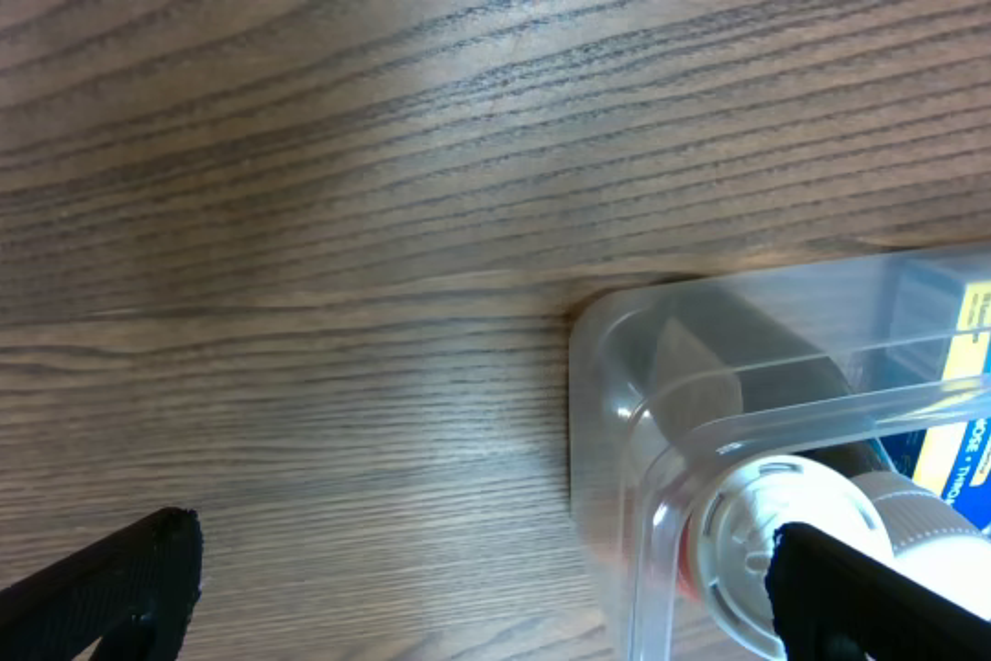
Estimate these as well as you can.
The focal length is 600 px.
* **gripper-frame vertical shift to the white cap seen at (951, 560):** down: 12 millimetres
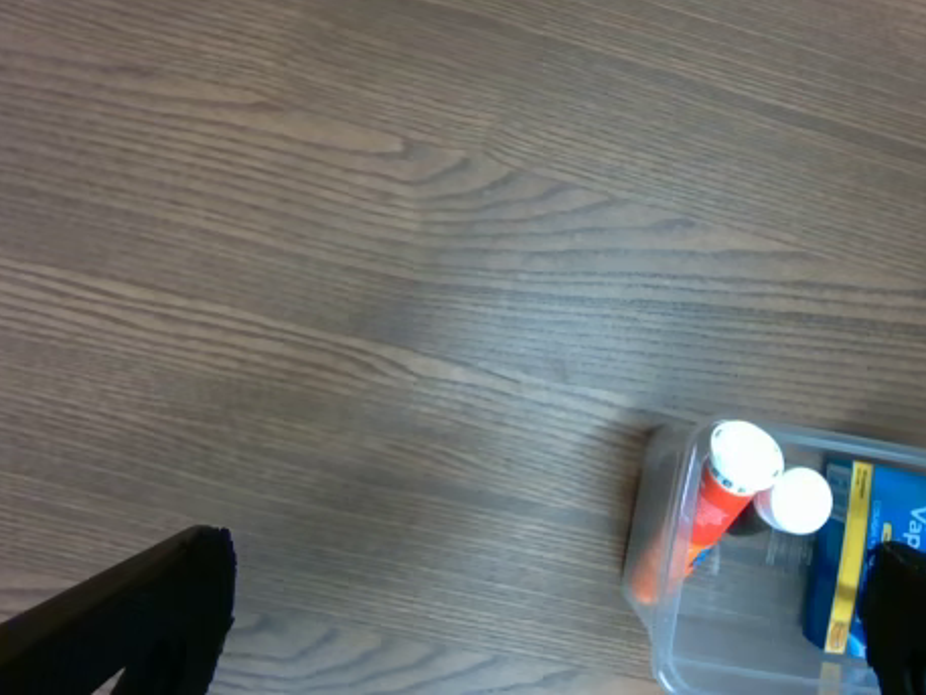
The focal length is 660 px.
* **gripper-frame vertical shift to the container seen at (726, 616):** down: 264 millimetres
